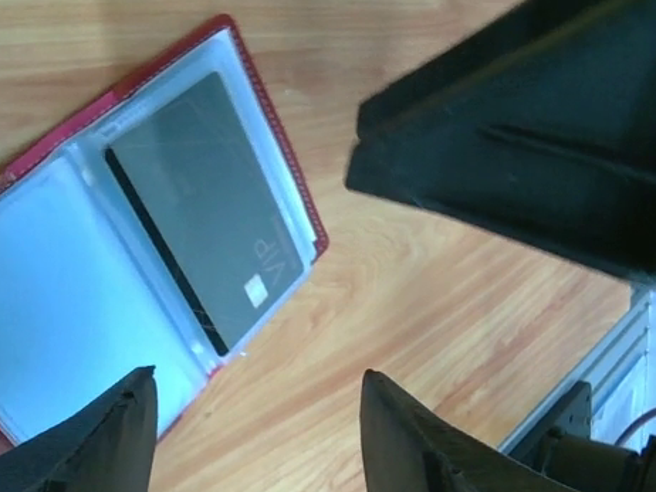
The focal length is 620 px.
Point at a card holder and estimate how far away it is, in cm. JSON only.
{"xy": [128, 253], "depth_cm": 19.0}
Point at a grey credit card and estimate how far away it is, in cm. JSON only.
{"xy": [182, 162], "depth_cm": 19.9}
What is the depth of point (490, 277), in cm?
39.5
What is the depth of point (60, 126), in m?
0.179
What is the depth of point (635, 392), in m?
0.671
